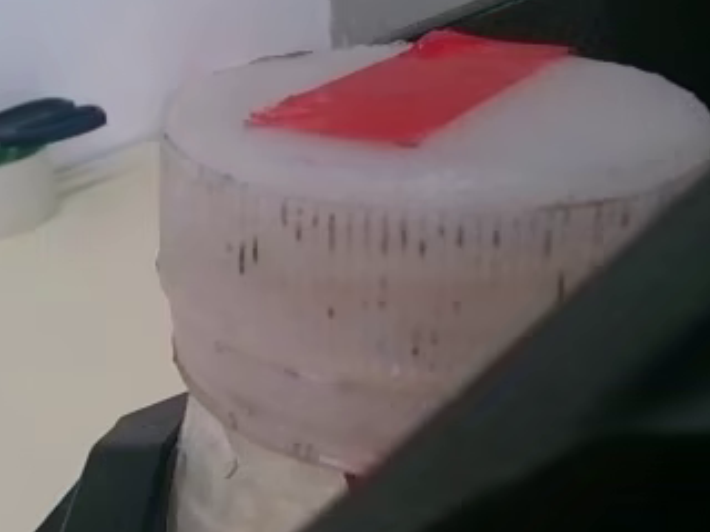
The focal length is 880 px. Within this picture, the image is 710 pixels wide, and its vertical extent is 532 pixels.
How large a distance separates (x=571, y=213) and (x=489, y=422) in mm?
15

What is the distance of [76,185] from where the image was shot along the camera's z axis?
0.660 metres

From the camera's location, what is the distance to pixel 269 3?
32.64 inches

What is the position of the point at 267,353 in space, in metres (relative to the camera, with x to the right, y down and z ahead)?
(-0.006, 0.006, 0.059)

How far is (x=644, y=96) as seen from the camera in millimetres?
69

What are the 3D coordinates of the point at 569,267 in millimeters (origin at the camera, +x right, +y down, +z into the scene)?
(14, 0, 60)

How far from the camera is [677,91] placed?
0.232 feet

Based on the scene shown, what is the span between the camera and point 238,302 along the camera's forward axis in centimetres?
5.9

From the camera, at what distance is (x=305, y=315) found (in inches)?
2.26

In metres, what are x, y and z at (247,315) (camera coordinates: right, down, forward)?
(-0.007, 0.003, 0.059)

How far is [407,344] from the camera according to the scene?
0.058m

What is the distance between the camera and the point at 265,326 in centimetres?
5.9

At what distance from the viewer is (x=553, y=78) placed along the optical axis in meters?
0.070
